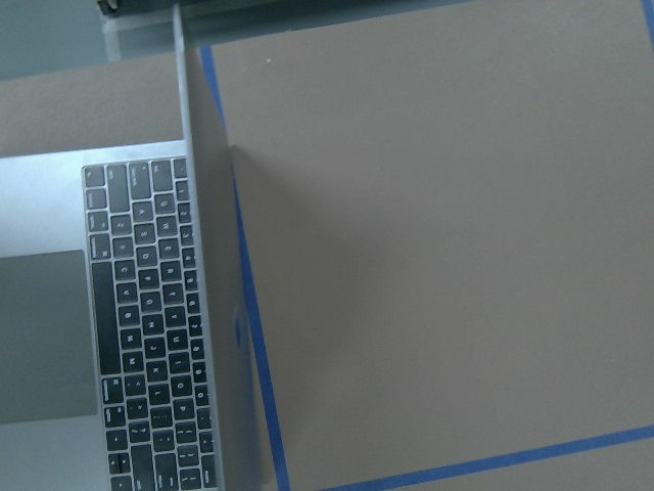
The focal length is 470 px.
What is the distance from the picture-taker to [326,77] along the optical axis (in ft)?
1.35

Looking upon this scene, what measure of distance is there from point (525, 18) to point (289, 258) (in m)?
0.29

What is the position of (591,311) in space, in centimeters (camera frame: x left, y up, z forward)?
(-22.6, -5.5, 40.6)

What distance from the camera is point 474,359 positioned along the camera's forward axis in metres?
0.40

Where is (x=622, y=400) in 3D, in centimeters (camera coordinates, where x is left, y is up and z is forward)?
(-25.3, -13.1, 40.4)

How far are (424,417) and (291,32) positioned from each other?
1.148 ft

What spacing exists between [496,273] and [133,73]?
356mm

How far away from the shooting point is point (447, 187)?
408 mm

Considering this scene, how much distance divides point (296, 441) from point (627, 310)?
0.30 m

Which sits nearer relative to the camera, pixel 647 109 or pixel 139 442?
pixel 139 442

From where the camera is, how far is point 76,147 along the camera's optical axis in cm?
40.3

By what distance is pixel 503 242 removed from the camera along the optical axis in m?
0.41

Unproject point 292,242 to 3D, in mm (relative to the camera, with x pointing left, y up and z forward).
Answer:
(29, 4, 404)

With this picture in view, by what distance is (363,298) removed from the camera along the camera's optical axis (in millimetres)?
404

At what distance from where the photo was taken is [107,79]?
40.7 cm

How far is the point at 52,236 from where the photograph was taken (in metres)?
0.39

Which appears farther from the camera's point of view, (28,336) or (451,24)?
(451,24)

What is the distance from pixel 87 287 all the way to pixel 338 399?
228 mm

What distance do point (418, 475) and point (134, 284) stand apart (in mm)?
285

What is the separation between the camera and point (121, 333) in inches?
15.32
